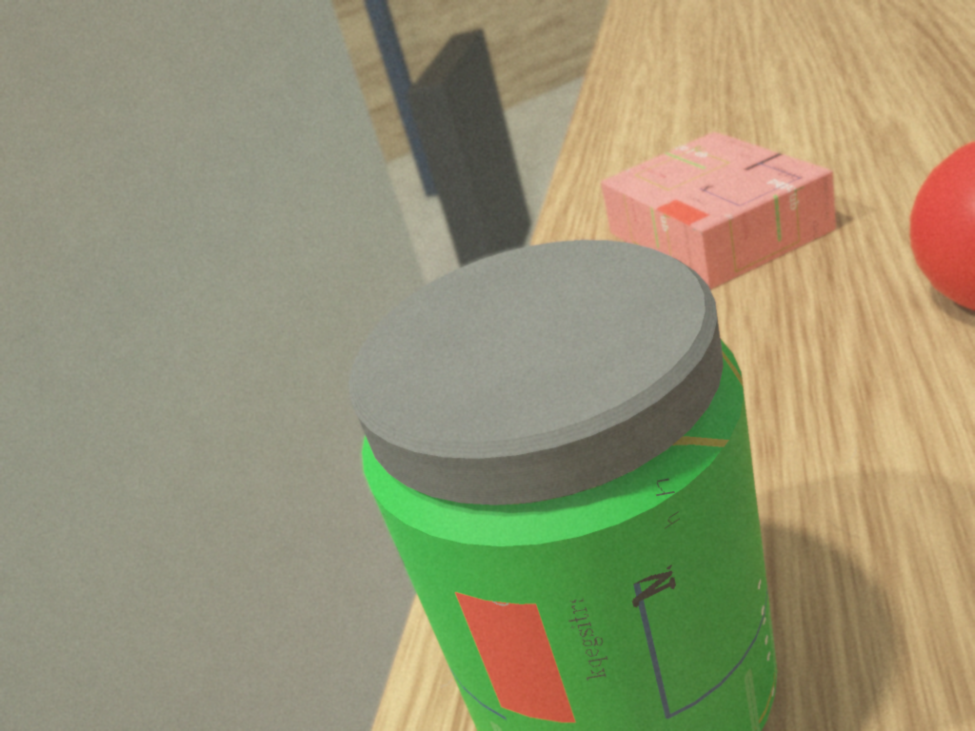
depth from camera for the jar at (574,490)
No need to be exact. Answer: ~15 centimetres.
How far is the box at (721,206) from where the picture was taken? No need to be exact. Answer: ~39 centimetres.
Estimate the depth separation of point (176,583) relative to point (725,405). No need to be exact. Answer: ~45 centimetres.
For this image, determine the depth of point (394,576). No need to be exact. Answer: ~97 centimetres.
Along the camera's viewing axis, how much farther is point (4,549) than point (603,658)? No need to be exact. Answer: ~32 centimetres.
Range to point (121,73)? No need to be exact. Answer: ~62 centimetres.
